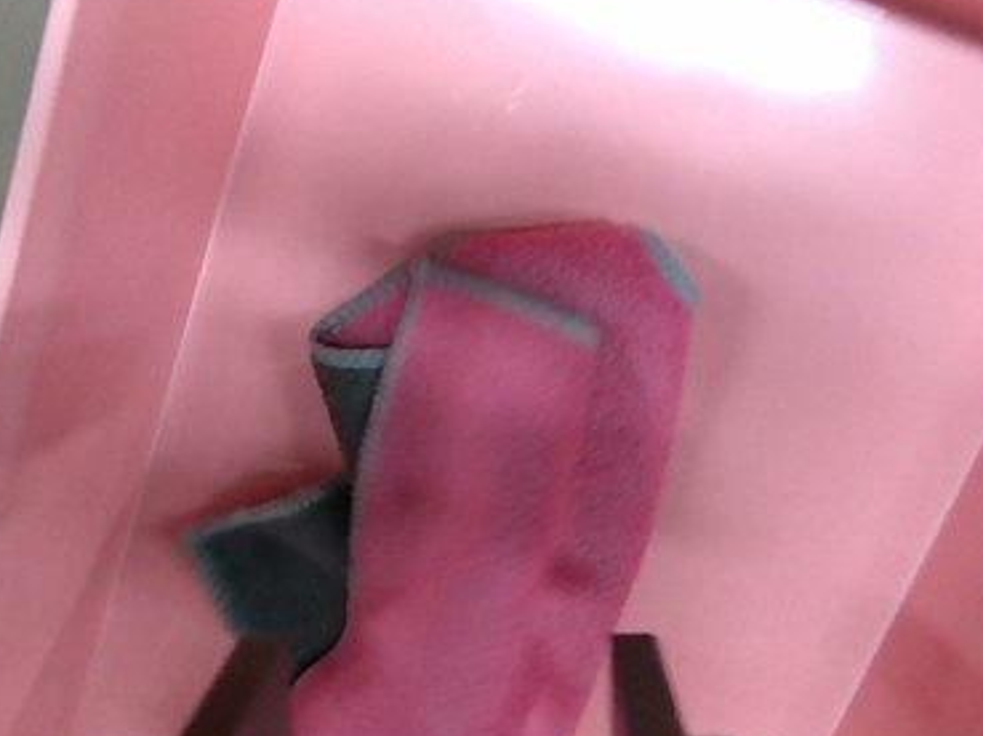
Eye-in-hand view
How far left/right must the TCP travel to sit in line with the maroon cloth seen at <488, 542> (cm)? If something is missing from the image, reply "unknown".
My estimate is 0.4 centimeters right.
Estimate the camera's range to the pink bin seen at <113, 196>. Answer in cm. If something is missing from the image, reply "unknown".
The pink bin seen at <113, 196> sits about 20.9 centimeters away.
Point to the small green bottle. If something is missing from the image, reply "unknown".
unknown
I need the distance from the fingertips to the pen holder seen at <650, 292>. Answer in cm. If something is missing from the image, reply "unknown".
unknown
